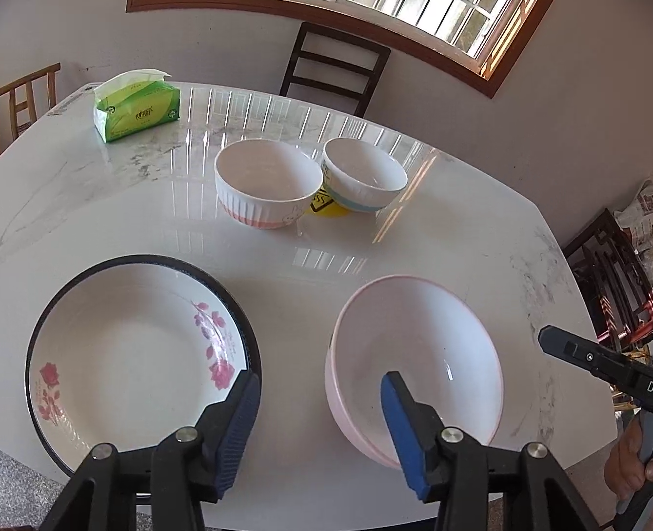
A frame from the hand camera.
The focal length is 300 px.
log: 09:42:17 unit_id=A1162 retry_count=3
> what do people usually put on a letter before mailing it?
a stamp and an address
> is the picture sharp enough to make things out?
yeah, it's fairly clear and well lit, with some glare on the shiny tabletop.
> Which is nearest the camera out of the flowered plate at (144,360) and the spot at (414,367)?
The flowered plate
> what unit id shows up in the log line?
A1162
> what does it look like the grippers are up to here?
they seem to be getting ready to pick up or move the dishes on the table.
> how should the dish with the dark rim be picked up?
gently by the rim, keeping it level
